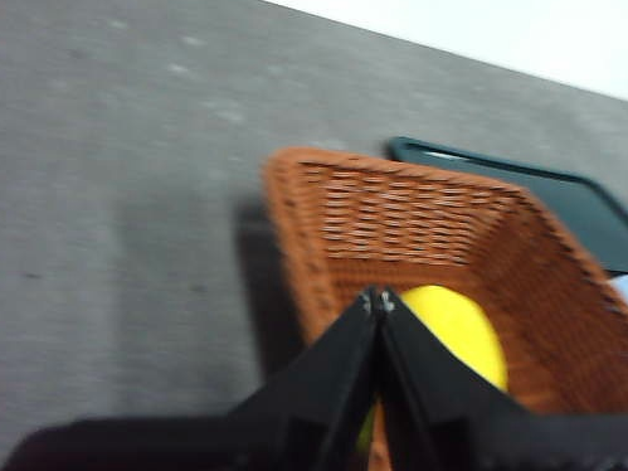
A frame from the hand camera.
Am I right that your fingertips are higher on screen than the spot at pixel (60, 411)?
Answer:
Yes.
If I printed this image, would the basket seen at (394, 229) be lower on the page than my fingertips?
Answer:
No.
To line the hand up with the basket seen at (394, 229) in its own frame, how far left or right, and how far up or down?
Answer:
0.4in to the right, 2.9in down.
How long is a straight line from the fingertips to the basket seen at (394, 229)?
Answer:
8.7in.
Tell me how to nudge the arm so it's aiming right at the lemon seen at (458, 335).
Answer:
1.3in to the right, 2.6in down.
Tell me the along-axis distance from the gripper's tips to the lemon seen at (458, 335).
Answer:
3.3in.
